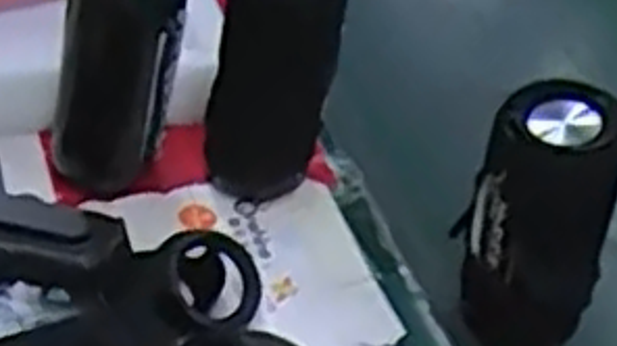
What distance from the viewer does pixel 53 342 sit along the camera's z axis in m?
0.60

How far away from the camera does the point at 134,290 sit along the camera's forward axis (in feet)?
2.10

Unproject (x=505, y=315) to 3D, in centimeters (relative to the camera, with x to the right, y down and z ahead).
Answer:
(10.3, 7.5, 65.9)

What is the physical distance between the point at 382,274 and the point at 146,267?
0.432 feet

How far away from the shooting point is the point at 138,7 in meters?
0.63

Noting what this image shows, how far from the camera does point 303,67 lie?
69.8cm

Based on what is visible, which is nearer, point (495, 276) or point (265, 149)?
point (495, 276)

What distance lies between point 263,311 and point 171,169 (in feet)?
0.38

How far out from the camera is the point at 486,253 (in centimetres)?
65.4

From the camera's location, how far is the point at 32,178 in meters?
0.71

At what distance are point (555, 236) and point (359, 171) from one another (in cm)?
17.1

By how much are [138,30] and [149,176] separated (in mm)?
112

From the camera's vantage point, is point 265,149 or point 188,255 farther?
point 265,149

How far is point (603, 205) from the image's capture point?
0.64 metres

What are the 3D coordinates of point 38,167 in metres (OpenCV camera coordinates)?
(-0.159, -0.003, 0.718)

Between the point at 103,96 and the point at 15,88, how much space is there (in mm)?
90

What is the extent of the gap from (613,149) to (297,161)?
0.624 feet

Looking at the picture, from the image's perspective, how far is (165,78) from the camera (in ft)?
2.27

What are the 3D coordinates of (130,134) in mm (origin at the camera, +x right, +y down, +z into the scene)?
(-102, -22, 701)

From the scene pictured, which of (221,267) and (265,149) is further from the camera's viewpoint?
(265,149)

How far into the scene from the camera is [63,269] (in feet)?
2.16
